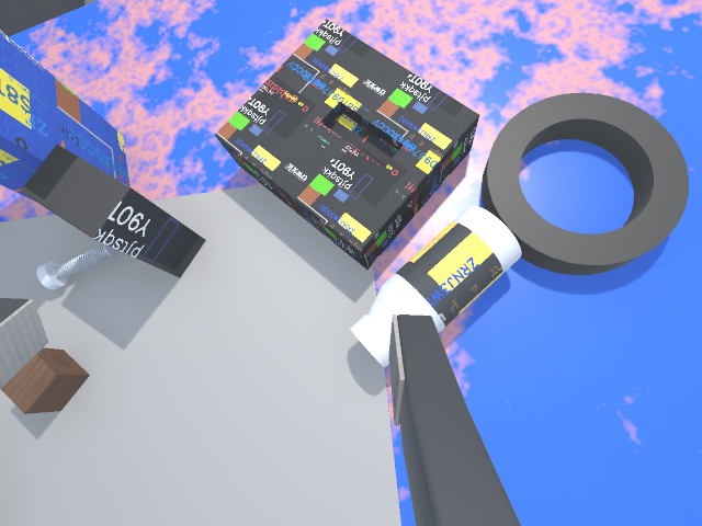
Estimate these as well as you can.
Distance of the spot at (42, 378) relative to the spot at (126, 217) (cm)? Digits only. 12
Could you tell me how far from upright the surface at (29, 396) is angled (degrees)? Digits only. 89
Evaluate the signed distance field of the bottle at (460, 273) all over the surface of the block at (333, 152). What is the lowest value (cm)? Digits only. 2
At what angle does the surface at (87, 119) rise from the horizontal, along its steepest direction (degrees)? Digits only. 90
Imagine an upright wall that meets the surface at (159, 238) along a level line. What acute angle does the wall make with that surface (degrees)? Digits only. 0
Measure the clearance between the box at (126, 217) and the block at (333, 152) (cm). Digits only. 6
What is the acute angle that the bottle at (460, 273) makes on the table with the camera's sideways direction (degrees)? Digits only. 41
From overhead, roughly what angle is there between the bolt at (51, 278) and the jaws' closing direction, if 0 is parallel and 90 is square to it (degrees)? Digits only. 25
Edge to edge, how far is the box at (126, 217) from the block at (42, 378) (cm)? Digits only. 8
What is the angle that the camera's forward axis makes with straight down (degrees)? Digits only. 17
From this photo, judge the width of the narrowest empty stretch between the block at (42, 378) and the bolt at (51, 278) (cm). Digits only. 4
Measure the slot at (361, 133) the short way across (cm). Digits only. 2
